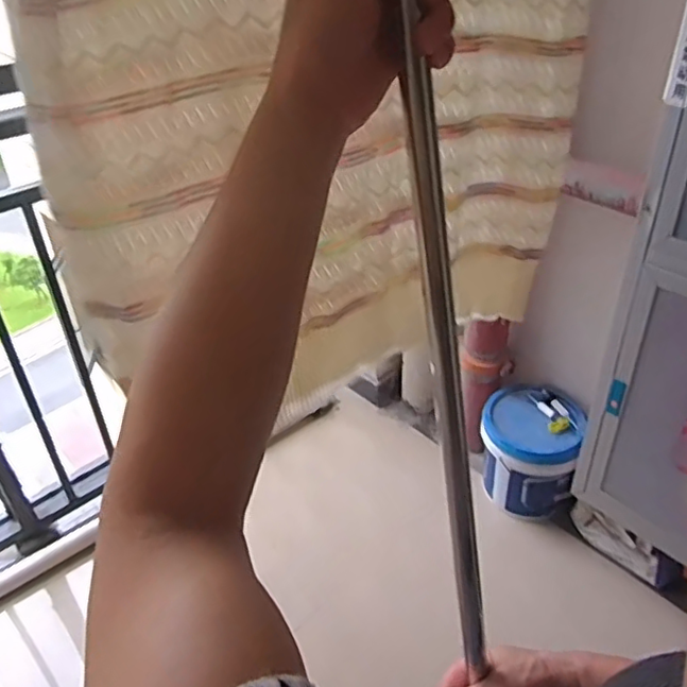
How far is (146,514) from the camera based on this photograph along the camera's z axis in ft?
0.88

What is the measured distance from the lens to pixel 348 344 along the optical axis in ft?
1.52

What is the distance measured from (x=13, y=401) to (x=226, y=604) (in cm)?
140.6

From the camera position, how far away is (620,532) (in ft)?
4.88

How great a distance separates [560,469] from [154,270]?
128.4 cm

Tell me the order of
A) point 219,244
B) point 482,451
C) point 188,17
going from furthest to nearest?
point 482,451 > point 188,17 > point 219,244

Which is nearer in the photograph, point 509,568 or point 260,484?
point 509,568

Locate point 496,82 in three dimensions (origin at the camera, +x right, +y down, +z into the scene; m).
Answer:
(0.112, -0.191, 0.453)

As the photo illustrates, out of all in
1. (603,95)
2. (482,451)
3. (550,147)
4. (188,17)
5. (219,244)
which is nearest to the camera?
(219,244)

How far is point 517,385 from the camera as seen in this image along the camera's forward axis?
1.65m

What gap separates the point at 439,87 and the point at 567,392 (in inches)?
51.25

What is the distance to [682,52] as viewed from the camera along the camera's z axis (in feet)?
2.94

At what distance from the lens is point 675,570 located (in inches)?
55.12

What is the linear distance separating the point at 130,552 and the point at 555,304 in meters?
1.39

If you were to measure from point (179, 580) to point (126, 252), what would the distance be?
0.667 feet

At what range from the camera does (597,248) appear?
136.4cm

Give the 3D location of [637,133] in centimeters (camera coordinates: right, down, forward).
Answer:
(55.5, -39.7, 117.2)

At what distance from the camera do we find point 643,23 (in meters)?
1.04

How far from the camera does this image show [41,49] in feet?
1.05

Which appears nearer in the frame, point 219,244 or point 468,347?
point 219,244

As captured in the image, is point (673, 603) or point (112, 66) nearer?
point (112, 66)

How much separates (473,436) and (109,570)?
1453mm

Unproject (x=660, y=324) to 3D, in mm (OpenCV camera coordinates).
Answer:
(560, -34, 1113)
